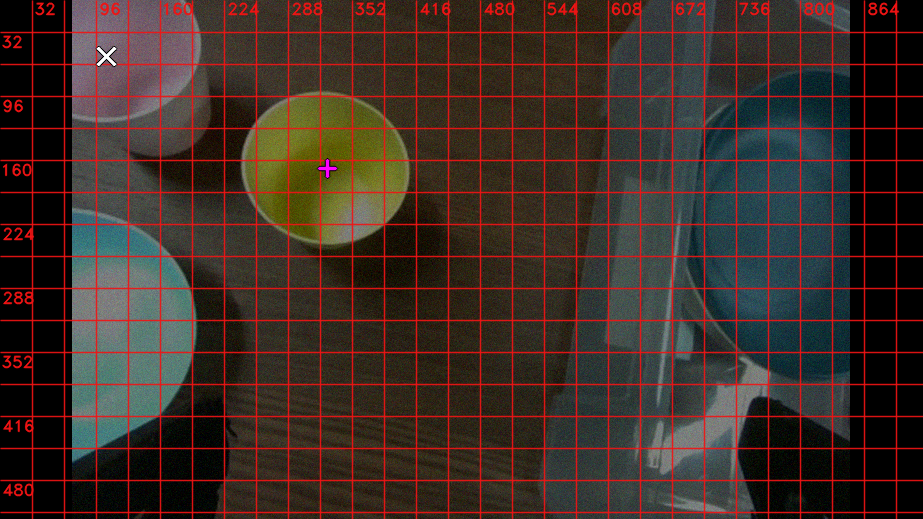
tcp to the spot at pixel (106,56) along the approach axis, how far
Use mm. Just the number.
229
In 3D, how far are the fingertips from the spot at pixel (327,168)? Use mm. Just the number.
262
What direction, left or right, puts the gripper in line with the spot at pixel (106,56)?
left
